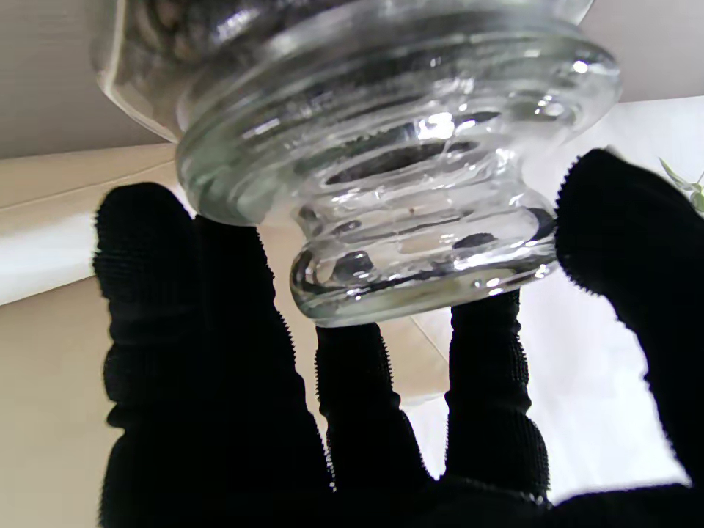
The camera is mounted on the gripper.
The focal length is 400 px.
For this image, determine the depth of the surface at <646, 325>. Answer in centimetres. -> 6.2
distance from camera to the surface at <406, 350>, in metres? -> 0.383
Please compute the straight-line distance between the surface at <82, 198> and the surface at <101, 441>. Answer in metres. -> 0.193
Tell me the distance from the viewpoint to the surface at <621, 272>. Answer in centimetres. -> 6.5
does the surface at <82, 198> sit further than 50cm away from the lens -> no
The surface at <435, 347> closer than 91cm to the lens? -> yes
